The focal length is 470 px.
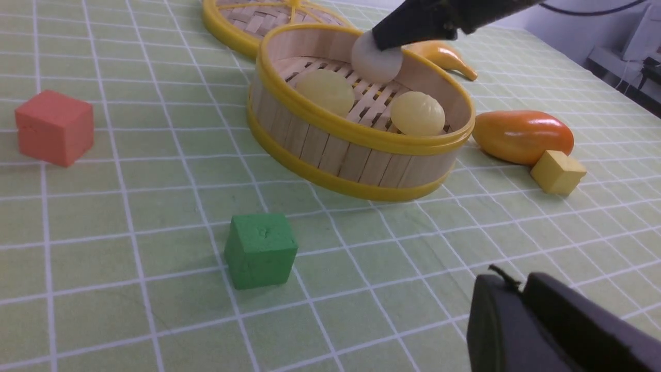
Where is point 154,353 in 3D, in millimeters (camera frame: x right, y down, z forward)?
(-93, 84, 244)

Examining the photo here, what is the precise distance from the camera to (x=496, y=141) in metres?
0.503

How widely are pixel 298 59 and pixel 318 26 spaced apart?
0.042 metres

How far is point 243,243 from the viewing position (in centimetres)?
27.7

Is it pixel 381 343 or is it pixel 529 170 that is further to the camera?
pixel 529 170

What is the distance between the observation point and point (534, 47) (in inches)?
38.41

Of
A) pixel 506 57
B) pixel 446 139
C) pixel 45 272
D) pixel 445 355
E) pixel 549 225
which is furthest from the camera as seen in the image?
pixel 506 57

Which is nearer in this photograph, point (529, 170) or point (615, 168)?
point (529, 170)

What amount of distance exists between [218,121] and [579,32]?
108.2 centimetres

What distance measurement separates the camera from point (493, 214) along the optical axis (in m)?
0.437

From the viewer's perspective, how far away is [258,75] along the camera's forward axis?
1.339 feet

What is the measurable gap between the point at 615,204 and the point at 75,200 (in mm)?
537

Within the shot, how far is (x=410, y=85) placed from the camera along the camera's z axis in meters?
0.530

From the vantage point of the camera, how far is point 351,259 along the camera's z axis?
339 mm

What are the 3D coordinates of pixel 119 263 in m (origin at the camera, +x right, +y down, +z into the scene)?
(-0.127, 0.043, 0.279)

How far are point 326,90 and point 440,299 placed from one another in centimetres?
20.2

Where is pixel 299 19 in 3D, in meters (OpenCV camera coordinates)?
(-0.043, -0.218, 0.591)

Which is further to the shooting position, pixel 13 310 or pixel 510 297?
pixel 13 310

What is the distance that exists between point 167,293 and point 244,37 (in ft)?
1.161

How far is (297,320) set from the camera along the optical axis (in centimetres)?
28.5

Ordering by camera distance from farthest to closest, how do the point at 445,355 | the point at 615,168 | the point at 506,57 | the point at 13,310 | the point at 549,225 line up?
1. the point at 506,57
2. the point at 615,168
3. the point at 549,225
4. the point at 445,355
5. the point at 13,310

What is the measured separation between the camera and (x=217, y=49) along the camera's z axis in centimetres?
52.9

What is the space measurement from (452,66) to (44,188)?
1.815 feet
